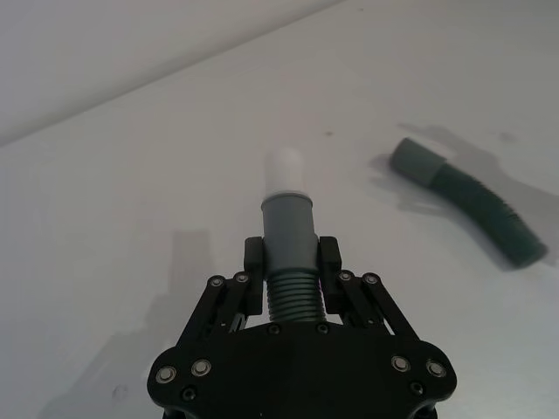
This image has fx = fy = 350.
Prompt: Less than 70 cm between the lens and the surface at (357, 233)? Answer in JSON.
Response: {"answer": true}

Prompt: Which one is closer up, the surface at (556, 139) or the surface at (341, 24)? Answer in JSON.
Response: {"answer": "surface at (556, 139)"}

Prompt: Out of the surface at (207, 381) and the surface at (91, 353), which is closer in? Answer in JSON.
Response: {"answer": "surface at (207, 381)"}

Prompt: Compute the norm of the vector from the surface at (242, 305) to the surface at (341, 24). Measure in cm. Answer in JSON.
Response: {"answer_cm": 45.0}

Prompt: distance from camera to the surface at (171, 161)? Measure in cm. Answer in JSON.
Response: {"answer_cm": 31.0}

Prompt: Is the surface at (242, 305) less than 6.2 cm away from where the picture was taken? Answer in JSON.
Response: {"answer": false}

